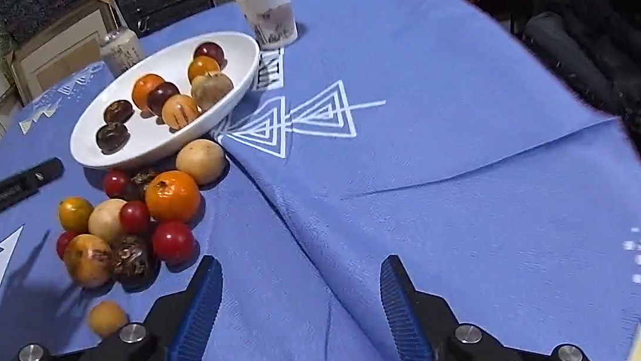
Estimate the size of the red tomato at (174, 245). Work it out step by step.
True span ~ 3.0 cm
Endpoints: (174, 221), (174, 264)
Span in the image = 264 - 221 = 43 px
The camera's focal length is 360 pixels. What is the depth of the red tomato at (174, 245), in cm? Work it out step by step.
Distance from the camera = focal length * true span / span in the image = 360 * 3.0 / 43 = 25.1 cm
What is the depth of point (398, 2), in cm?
45.1
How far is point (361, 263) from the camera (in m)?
0.20
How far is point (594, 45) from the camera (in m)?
0.68
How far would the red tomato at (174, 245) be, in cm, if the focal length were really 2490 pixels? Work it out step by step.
Distance from the camera = focal length * true span / span in the image = 2490 * 3.0 / 43 = 173.7 cm
